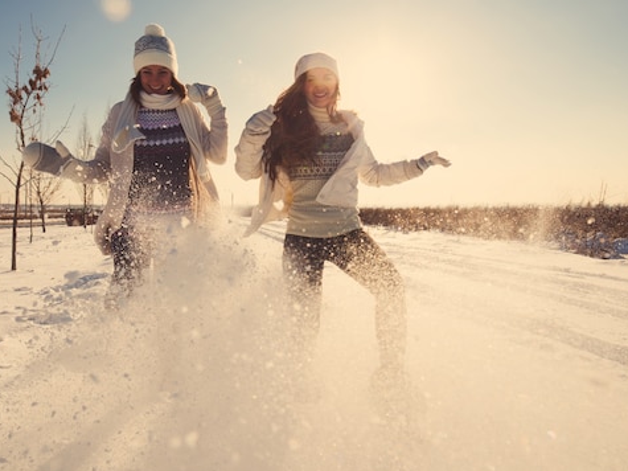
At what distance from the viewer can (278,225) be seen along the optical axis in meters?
24.2

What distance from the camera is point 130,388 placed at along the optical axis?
7.65 ft

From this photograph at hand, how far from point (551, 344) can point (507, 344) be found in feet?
1.22

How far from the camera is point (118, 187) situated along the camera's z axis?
2.45 m

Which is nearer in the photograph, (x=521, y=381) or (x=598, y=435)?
(x=598, y=435)

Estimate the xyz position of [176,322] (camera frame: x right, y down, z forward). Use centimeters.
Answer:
(-86, 54, 246)

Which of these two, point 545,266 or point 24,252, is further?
point 24,252

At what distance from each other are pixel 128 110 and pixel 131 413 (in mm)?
1762

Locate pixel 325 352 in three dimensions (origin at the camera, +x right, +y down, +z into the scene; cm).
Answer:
(9, 87, 293)

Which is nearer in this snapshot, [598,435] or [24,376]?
[598,435]

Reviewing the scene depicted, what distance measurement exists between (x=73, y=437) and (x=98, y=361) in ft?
2.75

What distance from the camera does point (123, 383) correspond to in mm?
2384

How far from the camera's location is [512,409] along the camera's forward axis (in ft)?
6.89

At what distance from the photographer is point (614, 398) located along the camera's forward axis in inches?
88.6

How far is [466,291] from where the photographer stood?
17.0 feet

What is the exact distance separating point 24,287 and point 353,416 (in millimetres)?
5488

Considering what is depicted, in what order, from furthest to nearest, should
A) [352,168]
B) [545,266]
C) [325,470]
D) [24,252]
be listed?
[24,252] → [545,266] → [352,168] → [325,470]

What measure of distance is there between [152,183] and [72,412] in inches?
52.3

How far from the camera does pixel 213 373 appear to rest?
2441mm

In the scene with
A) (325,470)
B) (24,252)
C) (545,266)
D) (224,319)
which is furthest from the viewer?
(24,252)

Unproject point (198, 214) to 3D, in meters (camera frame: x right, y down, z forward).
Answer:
(-0.74, -0.13, 2.52)

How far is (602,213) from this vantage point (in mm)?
14956

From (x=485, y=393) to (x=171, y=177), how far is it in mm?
2287
